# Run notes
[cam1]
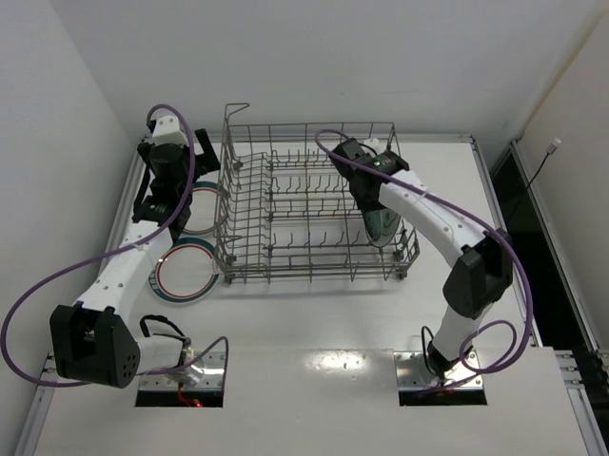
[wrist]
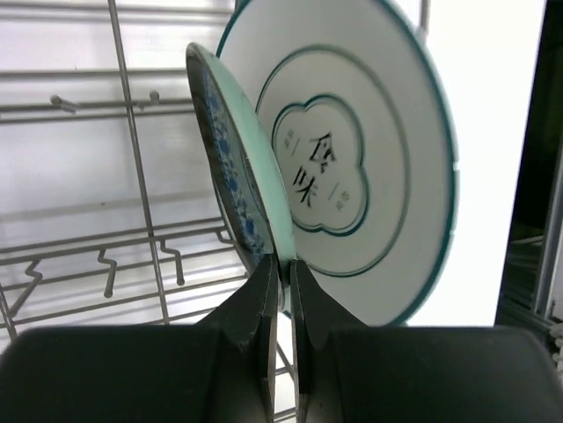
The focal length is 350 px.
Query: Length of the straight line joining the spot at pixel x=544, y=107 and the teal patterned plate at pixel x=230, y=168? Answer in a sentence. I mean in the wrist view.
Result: My estimate is 62.1 centimeters.
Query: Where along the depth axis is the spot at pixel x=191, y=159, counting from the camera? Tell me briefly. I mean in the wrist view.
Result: About 30.1 centimeters from the camera.
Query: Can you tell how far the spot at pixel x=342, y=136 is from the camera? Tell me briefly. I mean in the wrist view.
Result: Estimated at 18.3 centimeters.
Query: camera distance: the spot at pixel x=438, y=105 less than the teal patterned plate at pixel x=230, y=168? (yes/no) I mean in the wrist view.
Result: Yes
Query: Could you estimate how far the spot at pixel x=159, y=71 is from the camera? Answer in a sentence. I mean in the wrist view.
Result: It's about 27.6 centimeters away.
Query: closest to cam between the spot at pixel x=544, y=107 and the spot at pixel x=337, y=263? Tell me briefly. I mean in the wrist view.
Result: Looks like the spot at pixel x=337, y=263.
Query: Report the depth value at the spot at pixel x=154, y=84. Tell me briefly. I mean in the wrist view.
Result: Roughly 27.7 centimeters.
